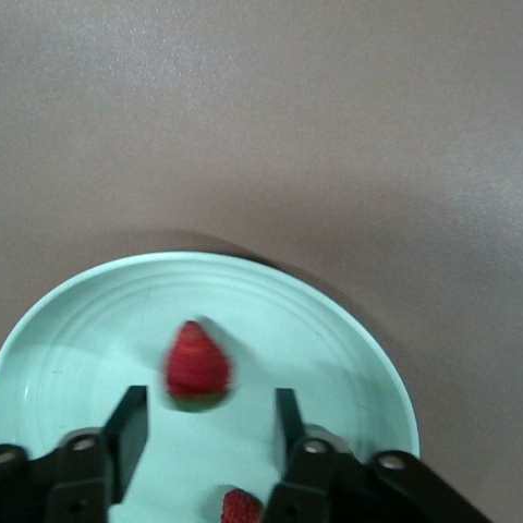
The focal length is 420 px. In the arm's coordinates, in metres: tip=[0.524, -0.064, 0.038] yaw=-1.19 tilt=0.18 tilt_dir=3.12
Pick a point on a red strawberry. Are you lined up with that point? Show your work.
Red strawberry: at (197, 369)
Going straight down, the gripper lands at: (217, 391)
Gap right in the image: about -0.007 m
Gap up in the image: about 0.012 m
Image right, in the arm's axes = (cos(yaw), sin(yaw)) = (cos(-1.19), sin(-1.19)) = (0.372, -0.928)
Image up, in the arm's axes = (-sin(yaw), cos(yaw)) = (0.928, 0.372)
Move = gap right * image right + gap up * image up = -0.007 * (0.372, -0.928) + 0.012 * (0.928, 0.372) = (0.009, 0.011) m
New position = tip + move = (0.524, -0.064) + (0.009, 0.011) = (0.533, -0.053) m
Length of the move = sqrt(0.009^2 + 0.011^2) = 0.014 m
Lined up (within 0.02 m)? 0.014 < 0.02, so yes
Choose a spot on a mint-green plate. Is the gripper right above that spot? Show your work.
Mint-green plate: at (96, 338)
Going straight down, the gripper lands at: (217, 391)
Gap right in the image: about -0.059 m
Gap up in the image: about 0.018 m
Image right, in the arm's axes = (cos(yaw), sin(yaw)) = (cos(-1.19), sin(-1.19)) = (0.372, -0.928)
Image up, in the arm's axes = (-sin(yaw), cos(yaw)) = (0.928, 0.372)
Move = gap right * image right + gap up * image up = -0.059 * (0.372, -0.928) + 0.018 * (0.928, 0.372) = (-0.005, 0.061) m
New position = tip + move = (0.524, -0.064) + (-0.005, 0.061) = (0.519, -0.003) m
Length of the move = sqrt((-0.005)^2 + 0.061^2) = 0.061 m
Lined up (within 0.02 m)? 0.061 >= 0.02, so no
